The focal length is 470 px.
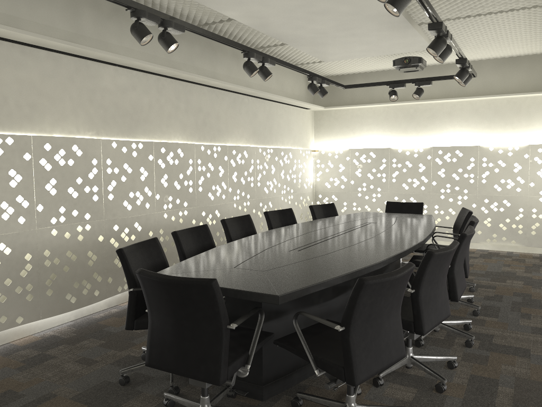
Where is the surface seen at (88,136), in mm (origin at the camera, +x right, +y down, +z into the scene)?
(-1448, -526, 3716)

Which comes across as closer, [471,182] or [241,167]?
[241,167]

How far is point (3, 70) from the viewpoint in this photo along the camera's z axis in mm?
3112

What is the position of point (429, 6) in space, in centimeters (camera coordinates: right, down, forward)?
(89, -111, 265)

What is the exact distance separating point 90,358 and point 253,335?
4.57 ft

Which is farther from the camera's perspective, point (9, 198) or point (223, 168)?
point (223, 168)

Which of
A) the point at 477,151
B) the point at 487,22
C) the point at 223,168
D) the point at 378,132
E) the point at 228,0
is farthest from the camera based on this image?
the point at 378,132

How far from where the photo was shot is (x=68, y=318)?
3610 millimetres

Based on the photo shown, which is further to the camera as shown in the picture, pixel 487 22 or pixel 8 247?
pixel 487 22

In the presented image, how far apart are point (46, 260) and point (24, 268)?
8.6 inches

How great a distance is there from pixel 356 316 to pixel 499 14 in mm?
3523

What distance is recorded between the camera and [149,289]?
6.59 ft

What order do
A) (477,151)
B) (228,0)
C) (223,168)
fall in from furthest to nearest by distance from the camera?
(477,151) → (223,168) → (228,0)

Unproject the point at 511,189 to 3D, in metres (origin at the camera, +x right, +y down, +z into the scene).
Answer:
(3.10, -0.17, 6.06)

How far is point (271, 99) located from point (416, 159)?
225 cm

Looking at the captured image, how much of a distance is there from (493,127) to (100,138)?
500 centimetres

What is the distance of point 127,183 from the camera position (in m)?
4.01

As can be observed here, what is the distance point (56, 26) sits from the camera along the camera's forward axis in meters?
3.44

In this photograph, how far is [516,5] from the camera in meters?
3.90

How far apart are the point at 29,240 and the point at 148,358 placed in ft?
5.51

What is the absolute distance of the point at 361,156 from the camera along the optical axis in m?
7.00

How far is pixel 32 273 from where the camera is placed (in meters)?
3.27

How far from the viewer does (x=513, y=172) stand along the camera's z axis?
6041 mm
